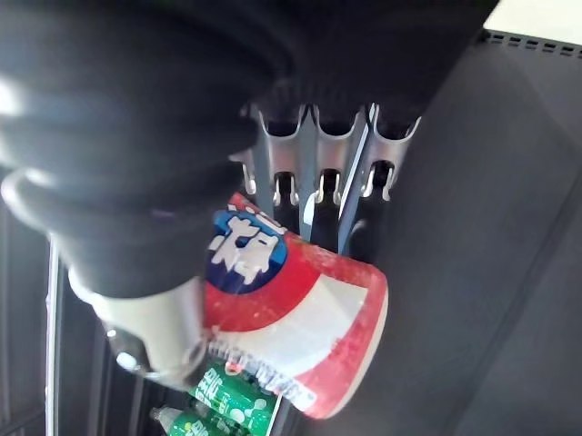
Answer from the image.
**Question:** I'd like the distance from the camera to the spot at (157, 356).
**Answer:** 6.9 centimetres

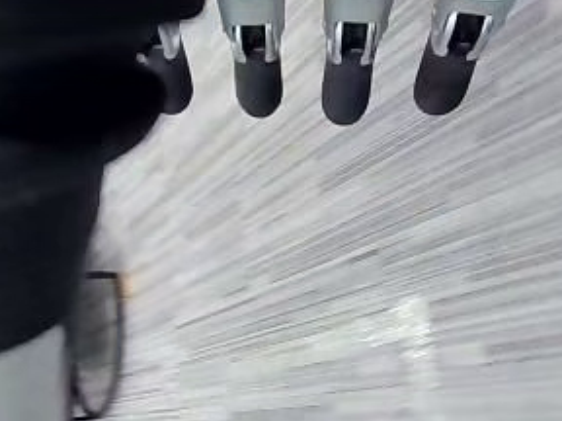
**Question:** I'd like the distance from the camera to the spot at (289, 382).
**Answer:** 113.2 centimetres

